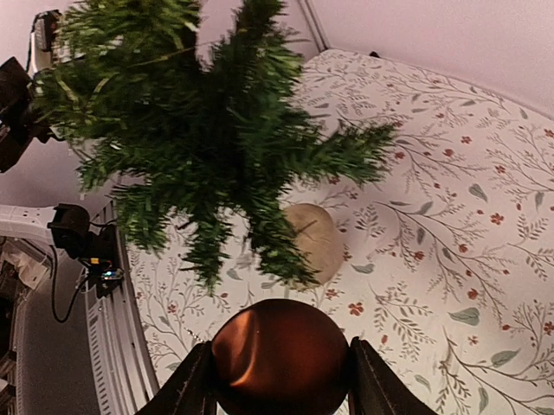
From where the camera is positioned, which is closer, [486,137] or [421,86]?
[486,137]

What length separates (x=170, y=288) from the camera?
1.428 feet

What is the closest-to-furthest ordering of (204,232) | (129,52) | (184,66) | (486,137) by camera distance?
(129,52)
(184,66)
(204,232)
(486,137)

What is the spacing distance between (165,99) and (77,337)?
1.833ft

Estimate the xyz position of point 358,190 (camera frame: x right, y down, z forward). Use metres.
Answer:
(0.112, -0.021, 0.401)

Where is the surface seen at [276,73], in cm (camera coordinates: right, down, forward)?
(-0.1, -7.8, 16.1)

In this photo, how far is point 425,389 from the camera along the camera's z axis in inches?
8.61

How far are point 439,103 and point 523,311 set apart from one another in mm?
362

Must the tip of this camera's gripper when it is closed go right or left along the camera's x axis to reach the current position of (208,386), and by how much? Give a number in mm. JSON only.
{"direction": "left", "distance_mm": 20}

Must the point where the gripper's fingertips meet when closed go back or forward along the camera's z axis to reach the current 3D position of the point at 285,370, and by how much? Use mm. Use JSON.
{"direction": "back", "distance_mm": 20}

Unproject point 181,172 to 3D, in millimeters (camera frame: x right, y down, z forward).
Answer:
(-64, -22, 187)

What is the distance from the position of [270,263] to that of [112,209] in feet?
2.221

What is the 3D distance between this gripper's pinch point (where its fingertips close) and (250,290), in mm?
291

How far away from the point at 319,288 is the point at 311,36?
0.724 meters

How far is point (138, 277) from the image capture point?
19.12 inches

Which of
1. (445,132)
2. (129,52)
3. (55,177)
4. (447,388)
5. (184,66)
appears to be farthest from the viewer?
(55,177)

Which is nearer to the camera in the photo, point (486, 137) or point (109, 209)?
point (486, 137)

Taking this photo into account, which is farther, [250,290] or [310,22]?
[310,22]

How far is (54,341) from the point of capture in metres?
0.480

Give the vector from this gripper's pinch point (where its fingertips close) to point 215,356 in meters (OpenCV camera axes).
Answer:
(-0.020, -0.007, -0.013)

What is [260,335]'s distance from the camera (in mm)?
78

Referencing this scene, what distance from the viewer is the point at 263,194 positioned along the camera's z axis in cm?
20.1

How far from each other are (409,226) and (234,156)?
240 millimetres

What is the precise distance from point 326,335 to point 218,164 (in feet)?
0.479

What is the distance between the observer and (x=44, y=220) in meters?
0.434

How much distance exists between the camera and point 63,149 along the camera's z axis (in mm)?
591

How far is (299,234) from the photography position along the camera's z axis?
0.324m
